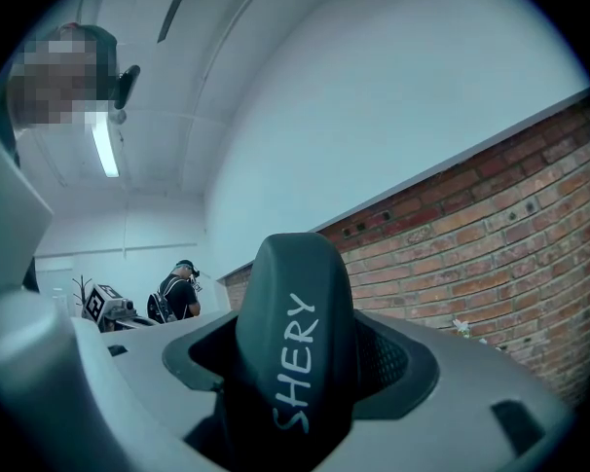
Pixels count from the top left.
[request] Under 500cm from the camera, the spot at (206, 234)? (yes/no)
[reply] yes
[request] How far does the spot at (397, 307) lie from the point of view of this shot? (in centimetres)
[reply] approx. 50.7cm
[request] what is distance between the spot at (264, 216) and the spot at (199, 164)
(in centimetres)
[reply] approx. 189.2cm
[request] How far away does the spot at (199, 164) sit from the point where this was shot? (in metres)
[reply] approx. 1.926m
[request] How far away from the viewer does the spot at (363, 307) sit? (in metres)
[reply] approx. 0.622m
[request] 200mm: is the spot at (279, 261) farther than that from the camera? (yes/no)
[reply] no
